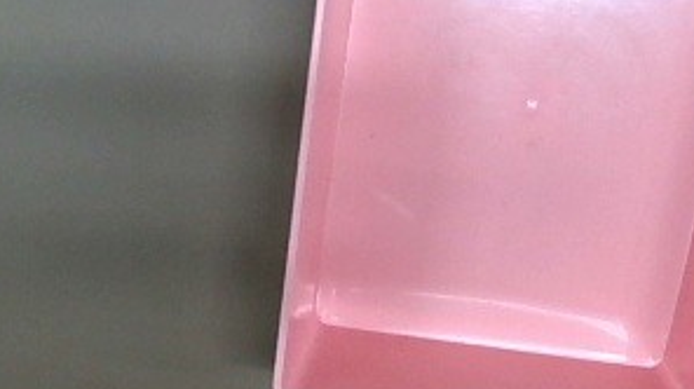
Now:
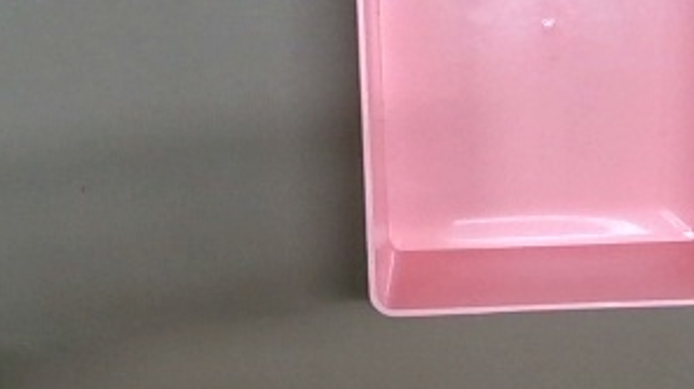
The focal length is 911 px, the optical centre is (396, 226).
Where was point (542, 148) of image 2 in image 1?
[502, 240]
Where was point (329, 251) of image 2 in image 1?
[247, 312]
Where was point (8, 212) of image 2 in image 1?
out of view
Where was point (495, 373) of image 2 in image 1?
out of view
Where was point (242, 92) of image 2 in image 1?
[177, 121]
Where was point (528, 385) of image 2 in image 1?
out of view
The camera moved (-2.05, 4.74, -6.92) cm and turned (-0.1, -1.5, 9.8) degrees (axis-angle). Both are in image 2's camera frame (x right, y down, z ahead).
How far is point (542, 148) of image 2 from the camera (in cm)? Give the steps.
Same point in image 1: (502, 240)
Lens distortion: small
Without the rotation = (502, 240) rotated by (0.1, 1.5, -9.8) degrees = (527, 218)
Disparity in y = 218 - 148 = 70 px
Pixels from centre = 218 - 226 = -8 px
Depth = (focal length * move down - pixels from centre * move ahead) / disparity = (911 * 4.74 - (-8) * (-6.92)) / 70 = (4318.14 - 55.36) / 70 = 4262.78 / 70 = 60.9 cm
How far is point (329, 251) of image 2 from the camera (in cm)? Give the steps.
Same point in image 1: (247, 312)
Lens distortion: small
Without the rotation = (247, 312) rotated by (0.1, 1.5, -9.8) degrees = (288, 332)
Disparity in y = 332 - 251 = 81 px
Pixels from centre = 332 - 226 = 106 px
Depth = (focal length * move down - pixels from centre * move ahead) / disparity = (911 * 4.74 - 106 * (-6.92)) / 81 = (4318.14 - (-733.52)) / 81 = 5051.66 / 81 = 62.4 cm
